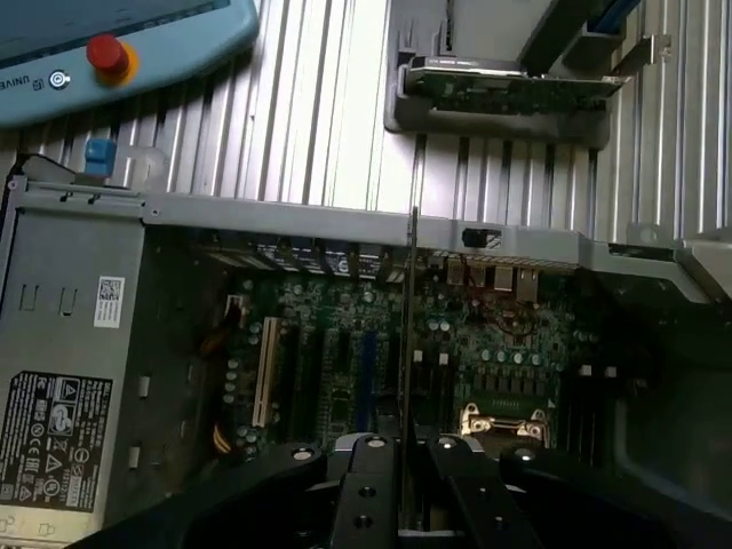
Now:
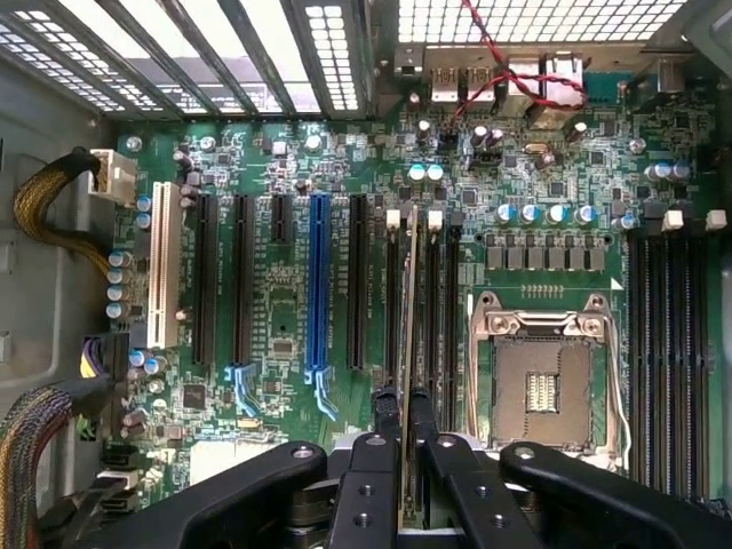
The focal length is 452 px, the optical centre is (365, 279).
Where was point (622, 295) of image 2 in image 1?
[554, 411]
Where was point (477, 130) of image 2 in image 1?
[473, 302]
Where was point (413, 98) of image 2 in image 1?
[435, 278]
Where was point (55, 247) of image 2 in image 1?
[204, 359]
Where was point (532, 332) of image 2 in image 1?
[497, 431]
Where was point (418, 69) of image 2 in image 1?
[440, 267]
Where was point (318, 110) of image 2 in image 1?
[374, 278]
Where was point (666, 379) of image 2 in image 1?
hidden
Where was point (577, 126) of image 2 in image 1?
[533, 305]
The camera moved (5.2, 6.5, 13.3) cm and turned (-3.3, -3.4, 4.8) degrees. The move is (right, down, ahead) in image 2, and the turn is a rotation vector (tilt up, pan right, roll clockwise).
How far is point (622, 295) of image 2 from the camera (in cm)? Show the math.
In image 1: (554, 411)
Lens distortion: small
With the camera's turn undone = (554, 411) rotated by (3.3, 3.4, -4.8) degrees = (593, 369)
Parallax in y = 369 - 295 = 74 px
Pixels from centre = 369 - 279 = 90 px
Depth = (focal length * move down - pixels from centre * move ahead) / parallax = (452 * 6.5 - 90 * 13.3) / 74 = (2938 - 1197) / 74 = 1741 / 74 = 23.5 cm
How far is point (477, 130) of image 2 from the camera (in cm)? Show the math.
In image 1: (473, 302)
Lens distortion: small
With the camera's turn undone = (473, 302) rotated by (3.3, 3.4, -4.8) degrees = (502, 266)
Parallax in y = 266 - 130 = 136 px
Pixels from centre = 266 - 279 = -13 px
Depth = (focal length * move down - pixels from centre * move ahead) / parallax = (452 * 6.5 - (-13) * 13.3) / 136 = (2938 - (-172.9)) / 136 = 3110.9 / 136 = 22.9 cm
